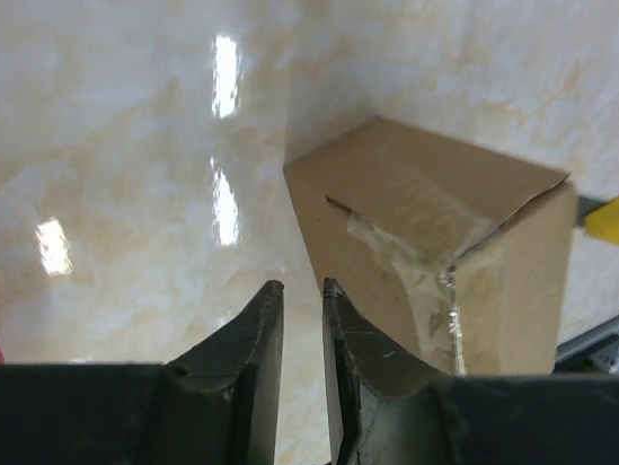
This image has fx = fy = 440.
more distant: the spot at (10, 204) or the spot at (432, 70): The spot at (432, 70).
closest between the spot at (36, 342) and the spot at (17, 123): The spot at (17, 123).
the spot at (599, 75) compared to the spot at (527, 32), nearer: The spot at (527, 32).
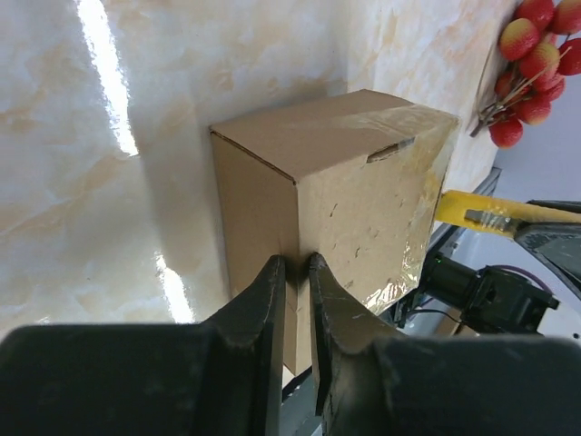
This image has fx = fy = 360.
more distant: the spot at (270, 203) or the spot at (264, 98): The spot at (264, 98).
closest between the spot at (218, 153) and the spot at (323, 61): The spot at (218, 153).
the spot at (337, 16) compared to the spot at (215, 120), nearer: The spot at (215, 120).
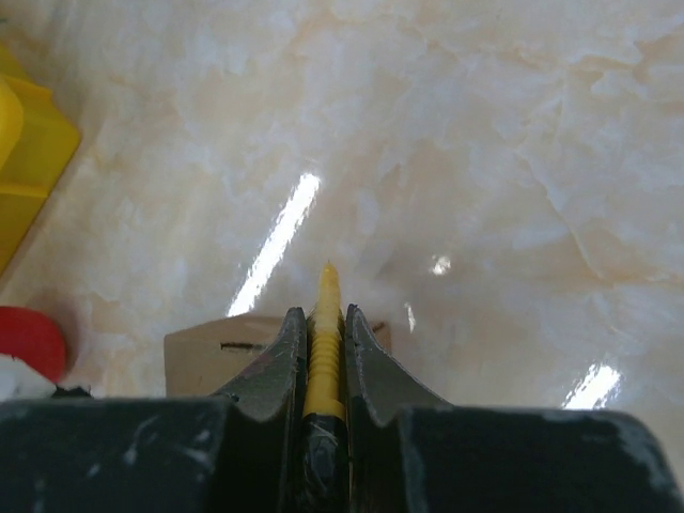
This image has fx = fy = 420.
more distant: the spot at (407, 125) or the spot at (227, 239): The spot at (227, 239).
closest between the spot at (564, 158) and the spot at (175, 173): The spot at (564, 158).
